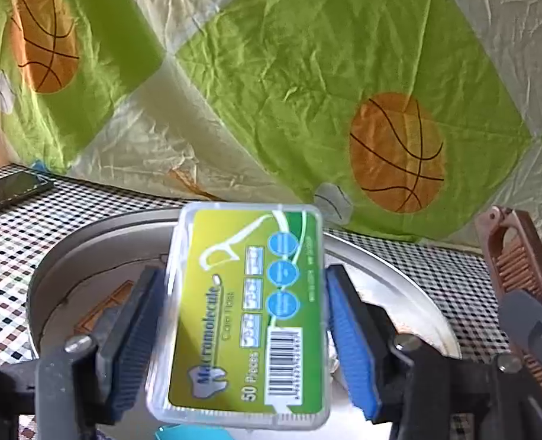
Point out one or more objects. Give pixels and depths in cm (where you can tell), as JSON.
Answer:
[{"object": "clear floss-pick box", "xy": [245, 309]}, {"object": "round metal tin", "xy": [57, 280], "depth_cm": 21.6}]

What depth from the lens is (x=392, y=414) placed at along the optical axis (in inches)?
2.77

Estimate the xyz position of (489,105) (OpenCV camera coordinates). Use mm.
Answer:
(316, -153, 431)

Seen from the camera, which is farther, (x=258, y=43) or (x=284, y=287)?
(x=258, y=43)

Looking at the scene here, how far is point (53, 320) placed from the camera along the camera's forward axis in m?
0.20

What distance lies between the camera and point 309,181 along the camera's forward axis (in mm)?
489

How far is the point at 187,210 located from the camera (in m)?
0.13

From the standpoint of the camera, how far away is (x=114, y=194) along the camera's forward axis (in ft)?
1.54

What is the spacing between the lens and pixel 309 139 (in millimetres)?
453

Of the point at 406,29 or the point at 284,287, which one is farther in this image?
the point at 406,29

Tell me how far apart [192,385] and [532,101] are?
584 mm

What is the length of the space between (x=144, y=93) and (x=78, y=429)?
17.97 inches

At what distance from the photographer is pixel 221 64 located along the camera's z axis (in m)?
0.42

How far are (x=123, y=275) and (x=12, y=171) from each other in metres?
0.35

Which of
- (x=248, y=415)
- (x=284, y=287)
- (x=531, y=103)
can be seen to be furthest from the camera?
(x=531, y=103)

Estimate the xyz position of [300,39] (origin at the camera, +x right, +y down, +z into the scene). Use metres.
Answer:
(0.039, -0.217, 0.401)

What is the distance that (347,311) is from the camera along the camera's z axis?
99mm

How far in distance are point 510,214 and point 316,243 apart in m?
0.09
